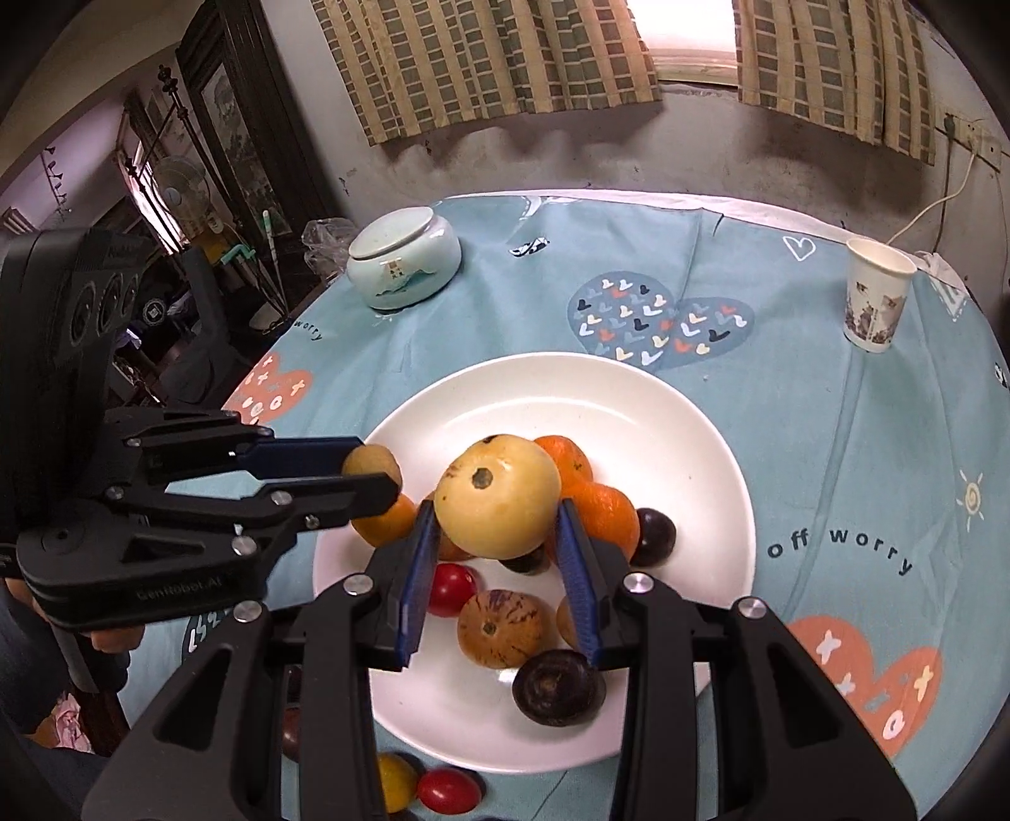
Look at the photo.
A laser rangefinder at the camera fires one pulse that strikes both the red tomato seen at [454, 585] and the yellow fruit seen at [499, 494]. Does the reflection off the red tomato seen at [454, 585] come back earlier?
Answer: No
If someone denied that the red tomato seen at [454, 585] is farther from the camera than the yellow fruit seen at [499, 494], would they be right or wrong?
Answer: Wrong
